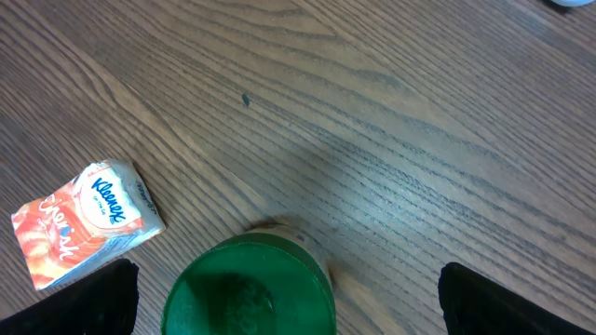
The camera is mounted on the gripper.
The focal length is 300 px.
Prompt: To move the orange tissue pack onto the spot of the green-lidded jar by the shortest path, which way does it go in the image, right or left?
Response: Right.

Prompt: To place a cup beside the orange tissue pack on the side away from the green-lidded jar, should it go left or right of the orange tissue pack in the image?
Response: Left.

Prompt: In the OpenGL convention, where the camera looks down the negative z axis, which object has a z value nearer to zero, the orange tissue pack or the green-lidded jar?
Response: The green-lidded jar.

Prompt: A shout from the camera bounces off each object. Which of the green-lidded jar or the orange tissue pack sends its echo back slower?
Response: The orange tissue pack.

